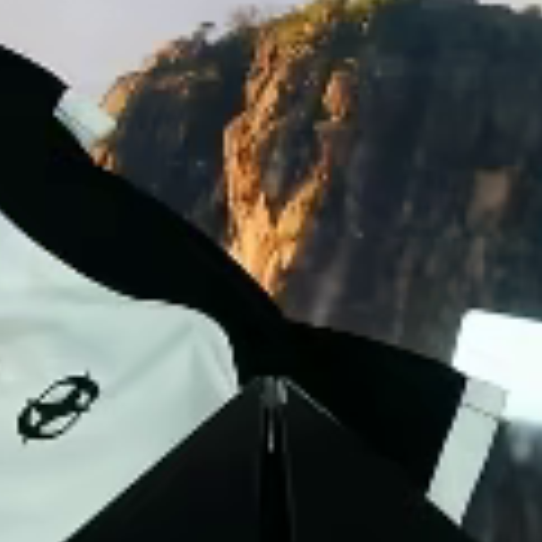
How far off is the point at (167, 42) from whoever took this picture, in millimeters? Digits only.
515

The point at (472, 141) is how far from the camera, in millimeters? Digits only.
465

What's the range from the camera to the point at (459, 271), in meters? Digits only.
0.453

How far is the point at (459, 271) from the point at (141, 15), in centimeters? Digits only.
20.7

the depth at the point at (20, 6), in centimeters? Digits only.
53.1

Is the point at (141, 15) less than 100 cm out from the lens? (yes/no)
yes

